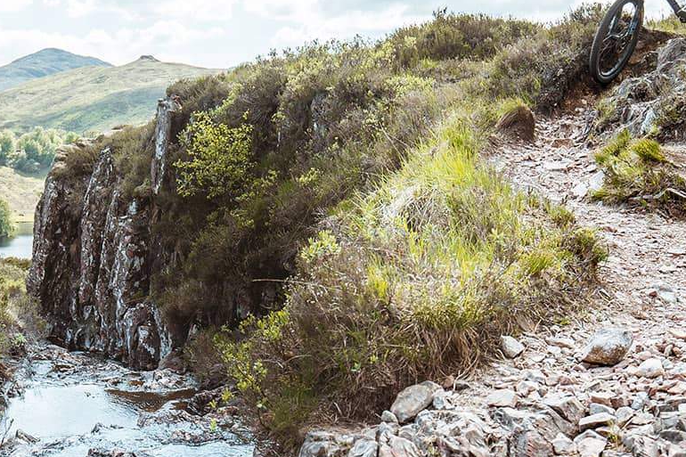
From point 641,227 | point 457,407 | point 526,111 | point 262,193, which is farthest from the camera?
point 262,193

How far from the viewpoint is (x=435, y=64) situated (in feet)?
52.9

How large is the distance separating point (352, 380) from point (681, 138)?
22.9 ft

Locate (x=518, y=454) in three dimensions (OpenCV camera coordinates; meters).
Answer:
(1.14, 1.52, 4.76)

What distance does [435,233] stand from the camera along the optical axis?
7.45 meters

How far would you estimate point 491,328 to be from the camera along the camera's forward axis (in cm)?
618

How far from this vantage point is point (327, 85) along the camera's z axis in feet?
49.8

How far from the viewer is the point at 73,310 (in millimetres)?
21518

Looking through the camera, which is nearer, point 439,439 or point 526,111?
point 439,439

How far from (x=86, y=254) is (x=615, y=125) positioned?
15795mm

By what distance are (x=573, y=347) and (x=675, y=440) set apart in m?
1.73

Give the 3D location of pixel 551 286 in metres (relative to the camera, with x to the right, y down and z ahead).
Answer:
(1.92, 0.55, 6.79)

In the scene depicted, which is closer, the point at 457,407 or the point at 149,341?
the point at 457,407

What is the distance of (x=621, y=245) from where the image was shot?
811cm

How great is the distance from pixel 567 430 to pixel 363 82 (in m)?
10.8

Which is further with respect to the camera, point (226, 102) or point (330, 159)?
point (226, 102)

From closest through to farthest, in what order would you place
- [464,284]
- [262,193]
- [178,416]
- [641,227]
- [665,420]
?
[665,420] < [464,284] < [641,227] < [178,416] < [262,193]

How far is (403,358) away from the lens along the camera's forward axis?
19.5 feet

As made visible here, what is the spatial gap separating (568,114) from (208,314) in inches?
320

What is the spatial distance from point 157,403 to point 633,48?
10.6m

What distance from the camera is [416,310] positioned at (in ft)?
20.0

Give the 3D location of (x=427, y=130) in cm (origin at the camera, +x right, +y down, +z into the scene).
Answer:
(131, -162, 1148)

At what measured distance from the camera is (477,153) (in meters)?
10.5
